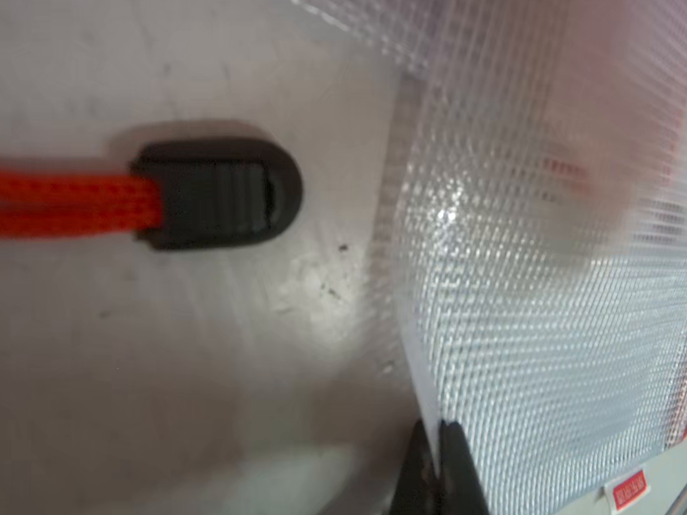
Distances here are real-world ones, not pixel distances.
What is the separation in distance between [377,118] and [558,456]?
113mm

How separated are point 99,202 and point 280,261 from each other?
0.081 ft

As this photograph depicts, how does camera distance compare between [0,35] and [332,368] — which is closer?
[0,35]

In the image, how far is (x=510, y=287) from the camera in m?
0.096

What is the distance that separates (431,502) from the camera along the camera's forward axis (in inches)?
2.90

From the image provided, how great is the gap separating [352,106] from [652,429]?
0.556ft

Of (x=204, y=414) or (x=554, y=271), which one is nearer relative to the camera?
(x=204, y=414)

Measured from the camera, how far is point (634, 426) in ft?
0.465

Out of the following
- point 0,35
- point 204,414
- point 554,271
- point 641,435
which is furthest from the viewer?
point 641,435

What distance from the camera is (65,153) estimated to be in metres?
0.056

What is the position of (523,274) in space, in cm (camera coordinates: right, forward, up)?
(4.4, 9.6, -0.4)

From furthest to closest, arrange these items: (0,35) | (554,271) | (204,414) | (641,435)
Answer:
(641,435) > (554,271) > (204,414) > (0,35)

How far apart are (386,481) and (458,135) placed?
7.0 cm

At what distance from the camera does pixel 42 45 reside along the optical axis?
5.2 cm

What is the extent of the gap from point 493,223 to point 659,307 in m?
0.087

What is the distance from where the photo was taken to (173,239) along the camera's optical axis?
6.0 centimetres

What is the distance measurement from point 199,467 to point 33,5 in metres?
0.062

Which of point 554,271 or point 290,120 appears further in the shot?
point 554,271

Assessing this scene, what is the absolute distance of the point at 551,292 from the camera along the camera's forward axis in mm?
103

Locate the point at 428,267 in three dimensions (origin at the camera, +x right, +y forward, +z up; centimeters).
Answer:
(1.8, 8.4, -0.2)

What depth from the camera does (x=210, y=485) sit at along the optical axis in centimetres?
7.7

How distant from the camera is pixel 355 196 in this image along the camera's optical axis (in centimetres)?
7.3

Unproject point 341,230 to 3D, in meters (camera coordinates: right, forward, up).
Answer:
(0.000, 0.074, 0.005)
